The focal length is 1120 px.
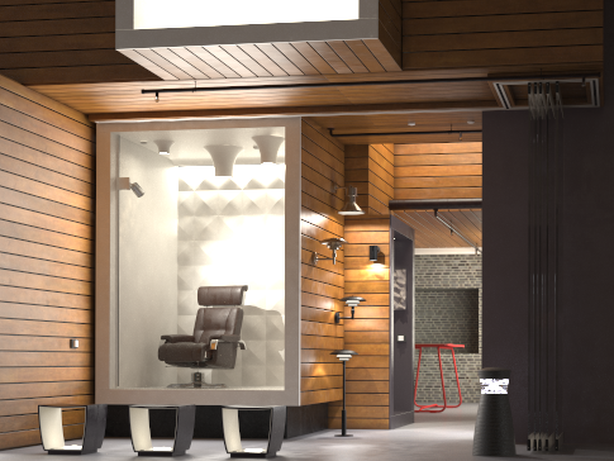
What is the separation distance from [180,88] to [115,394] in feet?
9.88

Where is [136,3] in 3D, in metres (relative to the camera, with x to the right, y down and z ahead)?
(-1.25, -1.68, 8.82)

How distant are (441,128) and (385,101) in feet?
4.11

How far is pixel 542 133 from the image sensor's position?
30.1ft

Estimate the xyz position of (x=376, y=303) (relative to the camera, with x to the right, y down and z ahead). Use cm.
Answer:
(74, 78, 1203)

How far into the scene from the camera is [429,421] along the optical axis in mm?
13518

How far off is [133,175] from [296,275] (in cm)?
218

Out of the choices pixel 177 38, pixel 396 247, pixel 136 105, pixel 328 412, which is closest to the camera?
pixel 177 38

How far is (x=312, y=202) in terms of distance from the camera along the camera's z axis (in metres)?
11.0

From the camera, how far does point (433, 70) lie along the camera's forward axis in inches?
358

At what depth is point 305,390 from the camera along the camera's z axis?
10.6 meters

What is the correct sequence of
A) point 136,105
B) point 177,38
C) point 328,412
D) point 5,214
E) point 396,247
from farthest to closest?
point 396,247
point 328,412
point 136,105
point 5,214
point 177,38

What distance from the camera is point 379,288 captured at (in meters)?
12.0

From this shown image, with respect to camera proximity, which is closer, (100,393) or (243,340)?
(100,393)

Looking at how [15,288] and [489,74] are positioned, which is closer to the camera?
[489,74]

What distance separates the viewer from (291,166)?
34.9 ft

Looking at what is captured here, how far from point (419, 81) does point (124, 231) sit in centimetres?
367

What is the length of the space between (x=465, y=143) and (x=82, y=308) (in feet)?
16.5

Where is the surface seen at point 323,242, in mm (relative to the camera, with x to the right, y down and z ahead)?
(164, 120, 11014)

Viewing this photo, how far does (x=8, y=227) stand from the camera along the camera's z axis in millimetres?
9641

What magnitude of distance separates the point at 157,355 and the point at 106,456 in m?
3.25

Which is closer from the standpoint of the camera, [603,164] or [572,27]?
[572,27]

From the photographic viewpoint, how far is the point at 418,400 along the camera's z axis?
1963 cm
